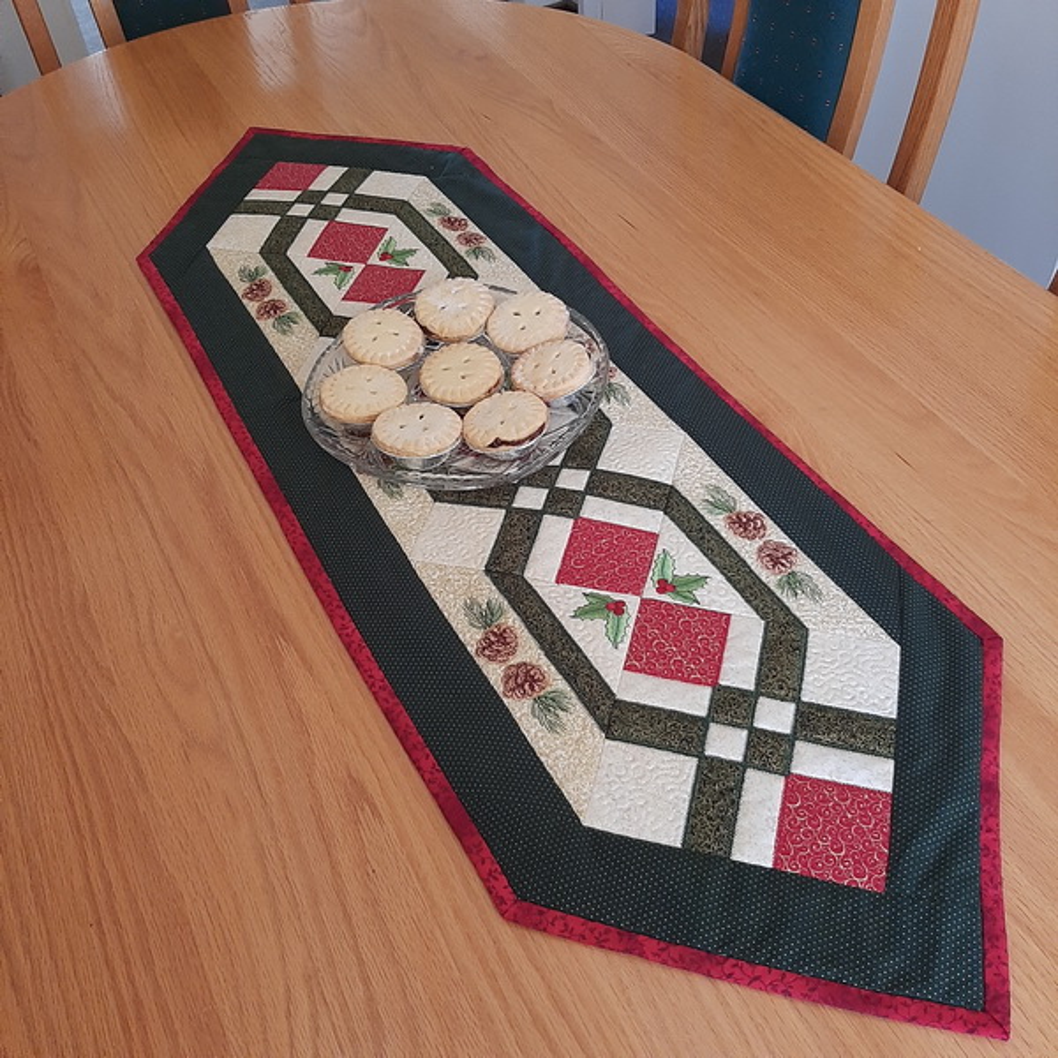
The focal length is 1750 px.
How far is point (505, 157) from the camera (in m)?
1.818
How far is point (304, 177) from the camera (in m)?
1.808
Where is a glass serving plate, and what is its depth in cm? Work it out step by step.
Pixel: (461, 457)
Edges: (309, 429), (602, 401)
Apparent size = √((602 − 309)² + (429 − 401)²) = 294 px
Actual size ≈ 24.0 cm
Depth = focal length × actual size ÷ apparent size = 1750 × 24.0 ÷ 294 = 142.9 cm
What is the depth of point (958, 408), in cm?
143.6
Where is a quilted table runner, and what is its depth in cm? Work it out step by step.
Pixel: (621, 618)
Edges: (212, 180), (1002, 1034)
Apparent size = √((1002 − 212)² + (1034 − 180)²) = 1163 px
Actual size ≈ 86.0 cm
Depth = focal length × actual size ÷ apparent size = 1750 × 86.0 ÷ 1163 = 129.4 cm
